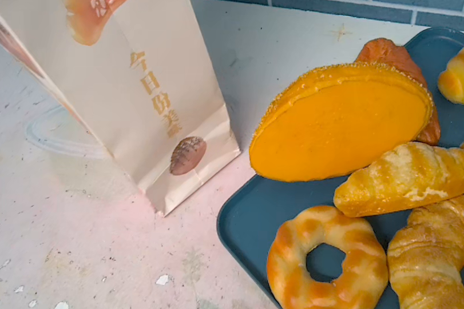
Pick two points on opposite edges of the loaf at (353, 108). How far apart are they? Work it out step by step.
Real size: about 16.9 cm
Edges: (252, 165), (412, 77)
Size in pixels = sqrt((412 - 252)^2 + (165 - 77)^2) = 183 px
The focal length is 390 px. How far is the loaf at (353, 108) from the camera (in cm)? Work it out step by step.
Distance from the camera = focal length * real size / size in pixels = 390 * 16.9 / 183 = 36.0 cm
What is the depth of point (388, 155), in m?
0.343
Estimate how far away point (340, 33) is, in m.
0.529
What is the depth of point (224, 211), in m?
0.397
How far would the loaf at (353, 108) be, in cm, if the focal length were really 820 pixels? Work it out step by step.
Distance from the camera = focal length * real size / size in pixels = 820 * 16.9 / 183 = 75.7 cm
